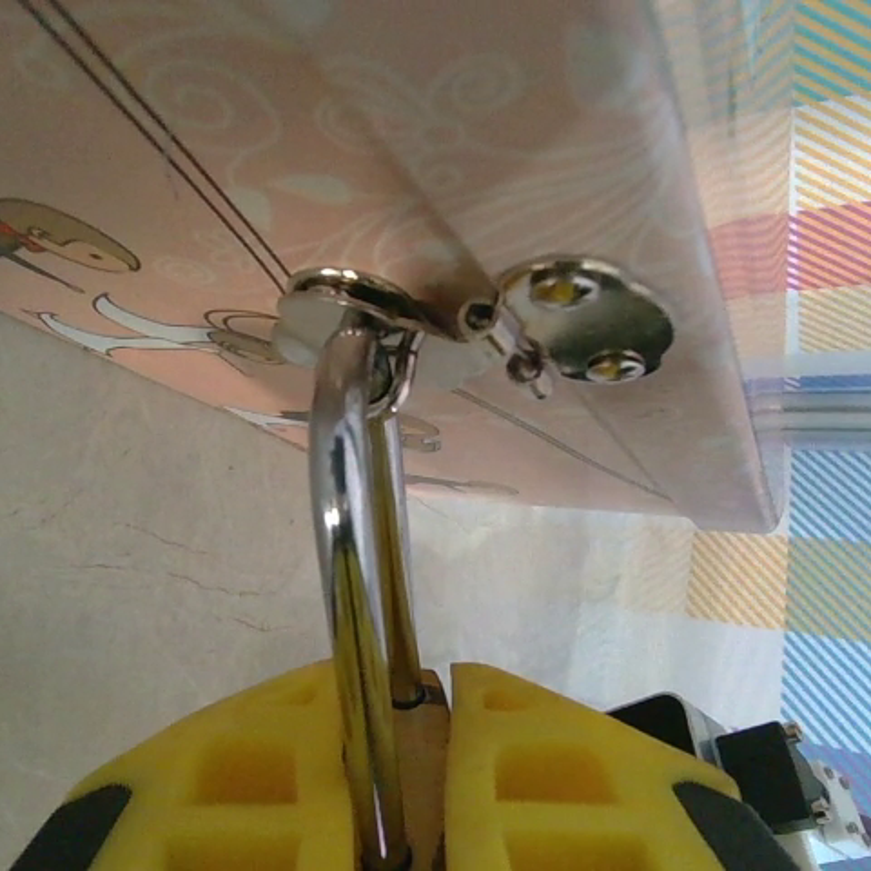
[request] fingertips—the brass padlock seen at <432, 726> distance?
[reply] Something like 0.021 metres.
